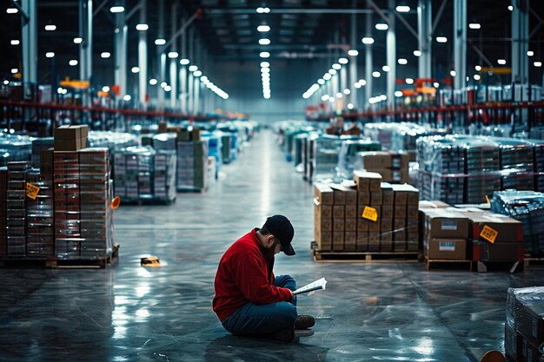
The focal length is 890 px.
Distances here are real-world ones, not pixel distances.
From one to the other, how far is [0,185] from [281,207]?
875 centimetres

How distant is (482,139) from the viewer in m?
15.6

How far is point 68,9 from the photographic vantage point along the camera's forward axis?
47.1 meters

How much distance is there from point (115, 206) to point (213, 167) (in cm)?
1527

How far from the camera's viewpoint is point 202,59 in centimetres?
7200

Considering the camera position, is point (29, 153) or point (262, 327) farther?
point (29, 153)

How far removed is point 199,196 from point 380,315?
540 inches

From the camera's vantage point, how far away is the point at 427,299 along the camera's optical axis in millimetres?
9406

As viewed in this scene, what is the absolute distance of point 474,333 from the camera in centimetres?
788

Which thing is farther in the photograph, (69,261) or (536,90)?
(536,90)

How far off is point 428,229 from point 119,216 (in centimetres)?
800

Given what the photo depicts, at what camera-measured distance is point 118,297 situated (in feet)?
31.2

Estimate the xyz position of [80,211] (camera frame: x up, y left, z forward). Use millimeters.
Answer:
(-383, 2412, 11242)

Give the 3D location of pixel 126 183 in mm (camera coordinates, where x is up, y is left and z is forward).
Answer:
(-57, 3166, 19422)

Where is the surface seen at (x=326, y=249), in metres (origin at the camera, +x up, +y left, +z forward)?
(-0.91, -0.72, 11.89)

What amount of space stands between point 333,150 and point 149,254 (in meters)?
10.5

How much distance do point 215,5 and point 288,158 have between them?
1087 cm

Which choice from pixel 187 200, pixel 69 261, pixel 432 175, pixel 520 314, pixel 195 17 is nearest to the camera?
pixel 520 314

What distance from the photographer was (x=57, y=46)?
62.3m

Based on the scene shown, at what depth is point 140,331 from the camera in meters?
7.93

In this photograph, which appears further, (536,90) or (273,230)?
(536,90)

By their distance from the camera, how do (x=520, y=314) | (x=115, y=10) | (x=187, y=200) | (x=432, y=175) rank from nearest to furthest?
(x=520, y=314) → (x=432, y=175) → (x=187, y=200) → (x=115, y=10)

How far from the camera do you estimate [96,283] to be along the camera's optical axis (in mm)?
10336
